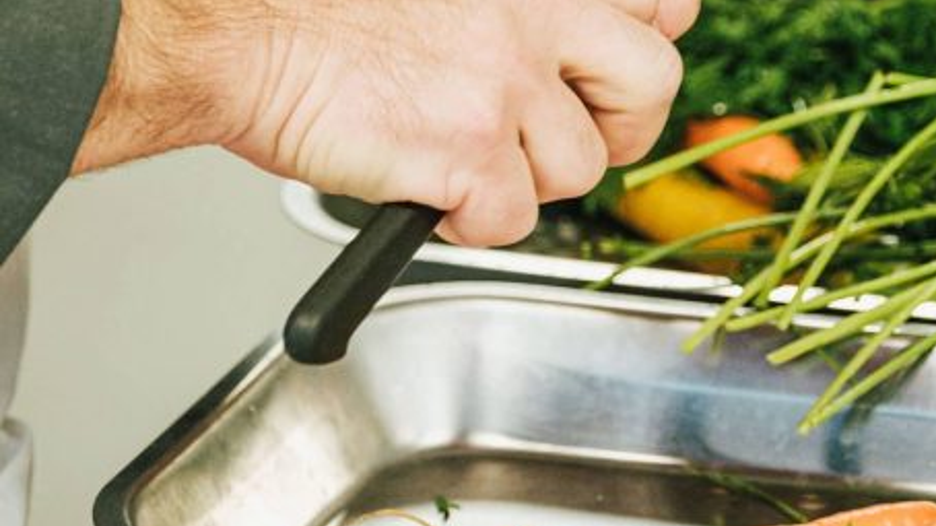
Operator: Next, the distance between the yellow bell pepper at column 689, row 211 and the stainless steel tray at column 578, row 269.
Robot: Estimated: 65 millimetres.
